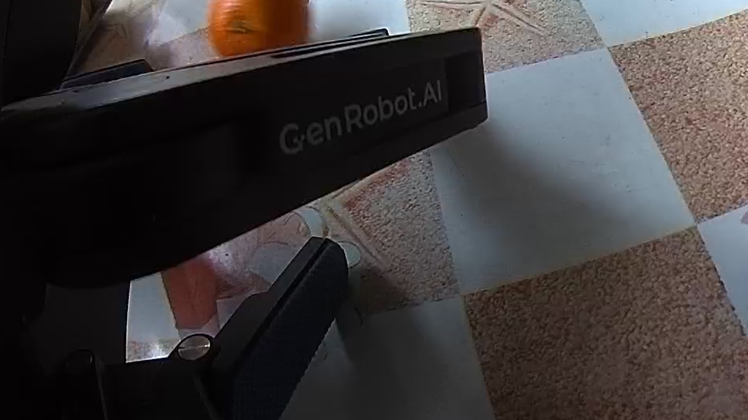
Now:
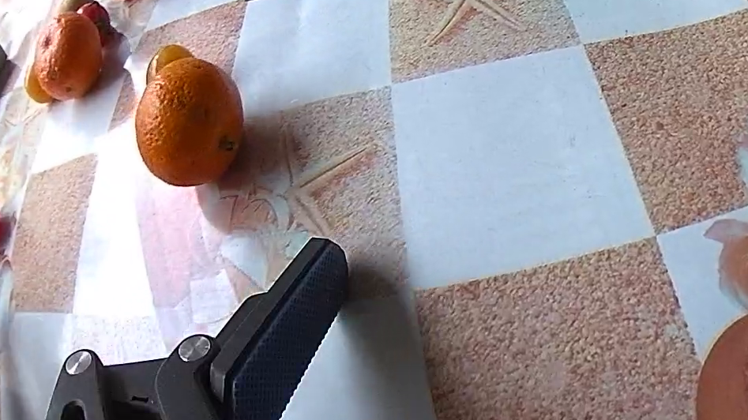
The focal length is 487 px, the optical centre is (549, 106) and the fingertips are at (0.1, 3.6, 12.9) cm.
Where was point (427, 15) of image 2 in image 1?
[449, 23]
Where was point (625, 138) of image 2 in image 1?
[658, 134]
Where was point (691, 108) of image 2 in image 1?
[716, 102]
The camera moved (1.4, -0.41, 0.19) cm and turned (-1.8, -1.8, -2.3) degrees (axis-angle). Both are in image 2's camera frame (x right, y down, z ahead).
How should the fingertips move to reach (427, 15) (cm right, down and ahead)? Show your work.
Same point in image 1: (449, 23)
Lens distortion: small
With the camera's turn undone = (449, 23) rotated by (1.8, 1.8, 2.3) degrees = (468, 4)
Disparity in x = 468 − 427 = 41 px
Pixels from centre = 468 − 549 = -81 px
Depth = (focal length × move right − pixels from centre × move ahead) / disparity = (487 × 1.4 − (-81) × 0.19) / 41 = (681.8 − (-15.39)) / 41 = 697.19 / 41 = 17.0 cm
Right of the camera ≈ -4.4 cm
Down from the camera ≈ -3.3 cm
Offset = (right, down, depth) − fingertips = (-4.4, -3.3, 17.0) − (0.1, 3.6, 12.9) = (-4.5, -6.9, 4.1) cm
Between the fingers? no
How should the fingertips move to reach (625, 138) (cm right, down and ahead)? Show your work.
Same point in image 1: (658, 134)
Lens distortion: small
With the camera's turn undone = (658, 134) rotated by (1.8, 1.8, 2.3) degrees = (673, 124)
Disparity in x = 673 − 625 = 48 px
Pixels from centre = 673 − 549 = 124 px
Depth = (focal length × move right − pixels from centre × move ahead) / disparity = (487 × 1.4 − 124 × 0.19) / 48 = (681.8 − 23.56) / 48 = 658.24 / 48 = 13.7 cm
Right of the camera = (x − centre x) × depth / focal length = (625 − 549) × 13.7 / 487 = 2.1 cm
Down from the camera = (y − centre y) × depth / focal length = (138 − 106) × 13.7 / 487 = 0.9 cm
Offset = (right, down, depth) − fingertips = (2.1, 0.9, 13.7) − (0.1, 3.6, 12.9) = (2.0, -2.7, 0.8) cm
Between the fingers? no
